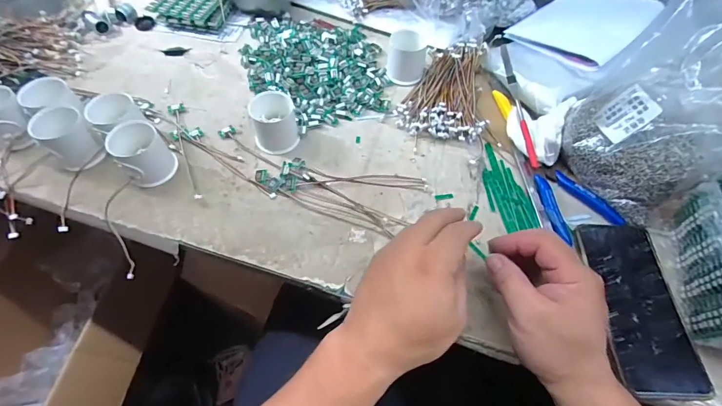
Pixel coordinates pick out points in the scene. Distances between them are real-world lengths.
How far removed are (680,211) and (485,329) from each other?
0.249m

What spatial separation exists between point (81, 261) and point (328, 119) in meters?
0.807

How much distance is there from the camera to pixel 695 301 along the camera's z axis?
34.6 cm

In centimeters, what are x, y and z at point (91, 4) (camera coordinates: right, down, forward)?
(-42.6, -31.4, 57.8)

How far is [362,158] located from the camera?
44.9cm

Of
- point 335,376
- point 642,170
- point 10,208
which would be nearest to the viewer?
point 335,376

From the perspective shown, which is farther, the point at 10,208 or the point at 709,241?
the point at 10,208

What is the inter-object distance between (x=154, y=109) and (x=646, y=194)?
1.912 ft

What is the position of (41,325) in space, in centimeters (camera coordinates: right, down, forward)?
(-77.2, 29.7, 88.4)

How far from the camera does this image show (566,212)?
0.426 metres

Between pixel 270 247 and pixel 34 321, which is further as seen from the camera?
pixel 34 321

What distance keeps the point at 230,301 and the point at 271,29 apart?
1.916ft

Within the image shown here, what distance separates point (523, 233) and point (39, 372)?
1.008 metres

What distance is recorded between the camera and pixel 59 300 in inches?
35.07

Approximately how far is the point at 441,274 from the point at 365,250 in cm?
12.6

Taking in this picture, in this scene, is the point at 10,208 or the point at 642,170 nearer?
the point at 642,170

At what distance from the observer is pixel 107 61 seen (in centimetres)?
52.8

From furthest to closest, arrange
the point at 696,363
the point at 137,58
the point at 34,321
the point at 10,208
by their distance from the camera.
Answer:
the point at 34,321 → the point at 137,58 → the point at 10,208 → the point at 696,363

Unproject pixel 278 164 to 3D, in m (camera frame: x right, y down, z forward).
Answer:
(-0.098, -0.046, 0.434)

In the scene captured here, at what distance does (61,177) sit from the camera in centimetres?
42.4

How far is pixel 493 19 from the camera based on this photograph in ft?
1.932

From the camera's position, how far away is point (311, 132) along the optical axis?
465mm

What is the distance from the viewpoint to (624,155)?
384 millimetres
